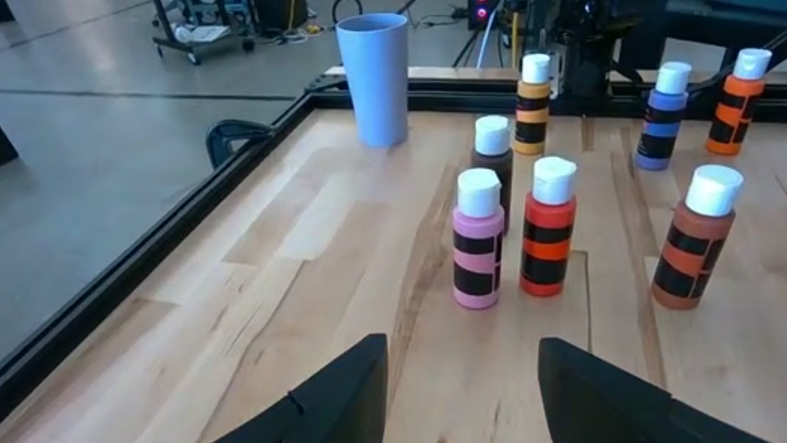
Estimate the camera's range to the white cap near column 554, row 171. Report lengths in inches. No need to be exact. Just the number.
12
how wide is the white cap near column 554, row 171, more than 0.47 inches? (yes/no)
yes
